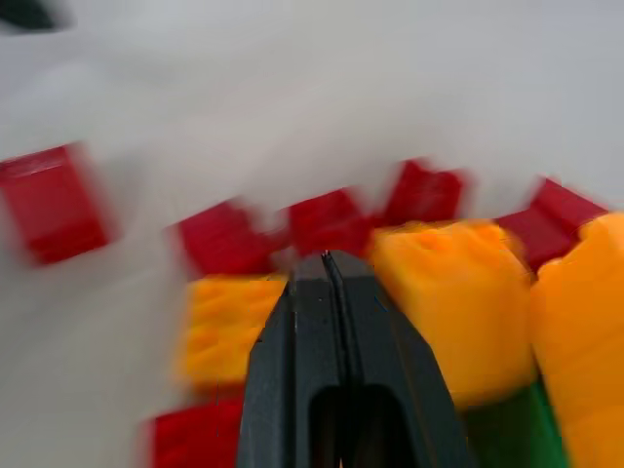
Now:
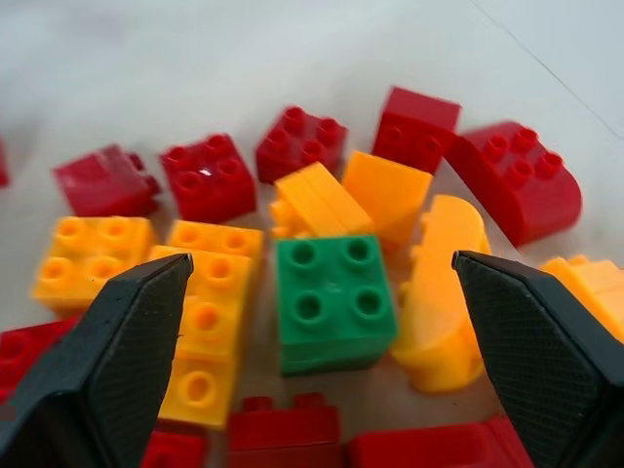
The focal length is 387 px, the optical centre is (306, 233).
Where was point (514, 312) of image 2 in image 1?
on the gripper
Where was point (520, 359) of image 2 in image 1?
on the gripper
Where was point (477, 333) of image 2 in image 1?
on the gripper
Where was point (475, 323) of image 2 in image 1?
on the gripper
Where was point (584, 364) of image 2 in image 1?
on the gripper
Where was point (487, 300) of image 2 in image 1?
on the gripper
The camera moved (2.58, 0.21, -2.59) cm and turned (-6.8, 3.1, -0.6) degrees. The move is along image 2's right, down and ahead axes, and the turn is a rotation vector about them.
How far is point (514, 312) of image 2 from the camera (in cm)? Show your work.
Same point in image 1: it moves with the camera, so can't triangulate
Depth by eye: about 7.5 cm
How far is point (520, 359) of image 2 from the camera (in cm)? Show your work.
Same point in image 1: it moves with the camera, so can't triangulate
Depth by eye: about 7.3 cm
